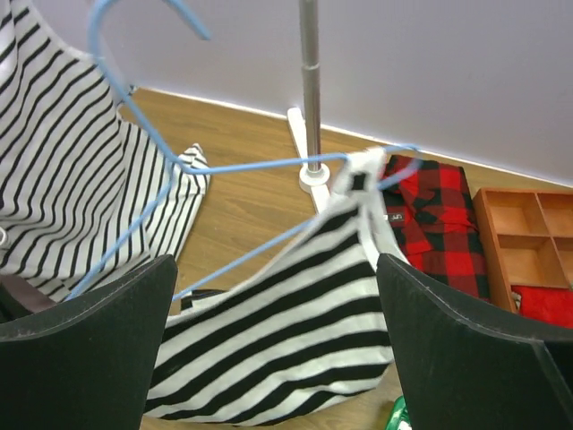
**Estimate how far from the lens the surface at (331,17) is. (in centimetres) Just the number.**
57.2

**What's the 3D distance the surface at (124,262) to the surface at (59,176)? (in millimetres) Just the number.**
151

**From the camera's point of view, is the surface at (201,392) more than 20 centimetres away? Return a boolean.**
True

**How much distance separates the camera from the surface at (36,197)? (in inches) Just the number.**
17.4

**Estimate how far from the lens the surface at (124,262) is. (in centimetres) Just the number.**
53.2

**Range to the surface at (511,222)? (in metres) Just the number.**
0.599

